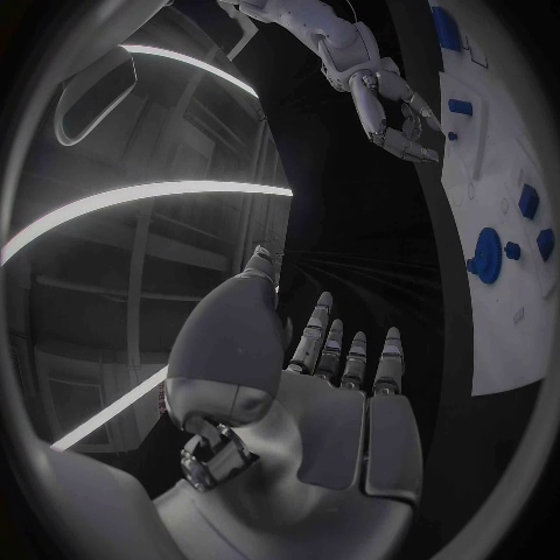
farthest of point column 221, row 273 and point column 177, row 253: point column 221, row 273
point column 155, row 151 depth (feet): 4.4
point column 202, row 254 depth estimate (feet): 6.5
